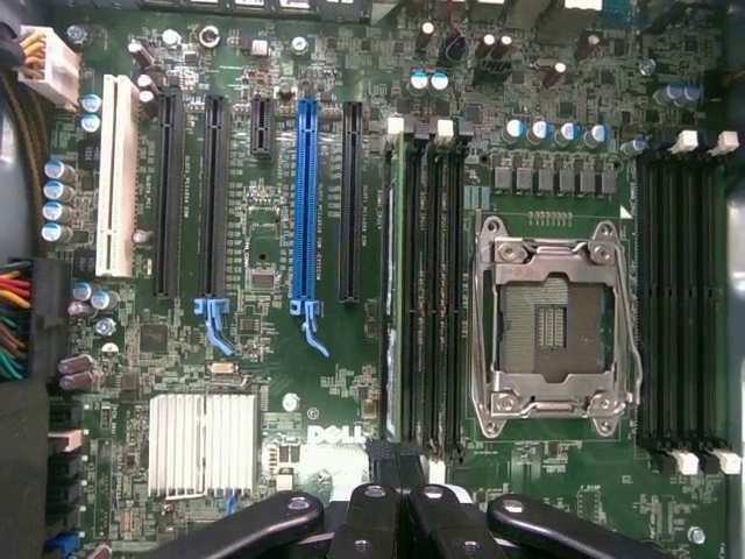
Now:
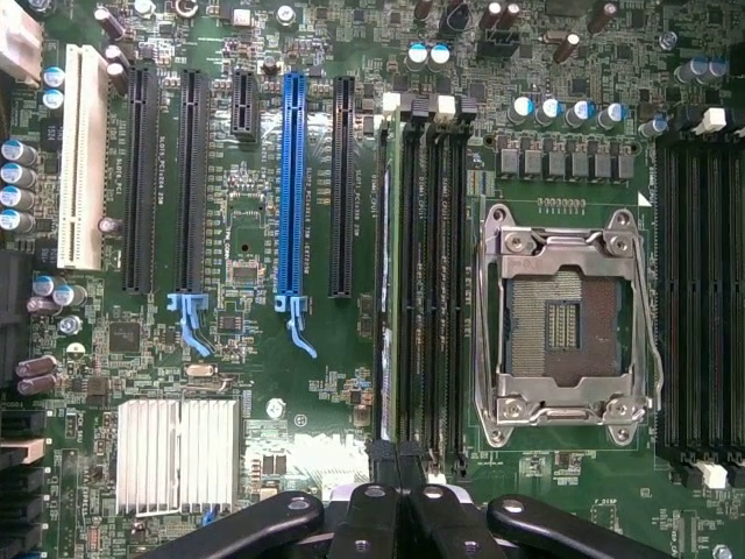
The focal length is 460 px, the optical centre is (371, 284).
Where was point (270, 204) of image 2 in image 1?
[285, 217]
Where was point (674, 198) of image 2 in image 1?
[653, 211]
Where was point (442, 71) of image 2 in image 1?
[442, 96]
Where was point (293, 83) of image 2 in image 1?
[307, 108]
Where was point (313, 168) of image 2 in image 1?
[324, 184]
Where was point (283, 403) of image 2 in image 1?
[297, 398]
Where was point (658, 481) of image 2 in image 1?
[638, 469]
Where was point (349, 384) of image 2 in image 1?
[357, 381]
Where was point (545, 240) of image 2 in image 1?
[535, 249]
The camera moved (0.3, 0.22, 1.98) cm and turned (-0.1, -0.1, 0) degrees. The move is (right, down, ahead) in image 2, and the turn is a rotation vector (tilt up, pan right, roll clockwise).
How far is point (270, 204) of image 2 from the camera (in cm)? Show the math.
Same point in image 1: (285, 217)
Lens distortion: small
With the camera's turn undone = (285, 217) rotated by (0.1, 0.1, 0) degrees = (286, 216)
Disparity in x = 286 − 270 = 16 px
Pixels from centre = 286 − 371 = -85 px
Depth = (focal length × move right − pixels from centre × move ahead) ÷ disparity = (460 × 0.3 − (-85) × 1.98) ÷ 16 = (138 − (-168.3)) ÷ 16 = 306.3 ÷ 16 = 19.1 cm
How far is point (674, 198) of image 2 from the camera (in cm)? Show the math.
Same point in image 1: (653, 211)
Lens distortion: small
With the camera's turn undone = (653, 211) rotated by (0.1, 0.1, 0) degrees = (654, 210)
Disparity in x = 654 − 674 = -20 px
Pixels from centre = 654 − 371 = 283 px
Depth = (focal length × move right − pixels from centre × move ahead) ÷ disparity = (460 × 0.3 − 283 × 1.98) ÷ (-20) = (138 − 560.34) ÷ (-20) = -422.34 ÷ (-20) = 21.1 cm
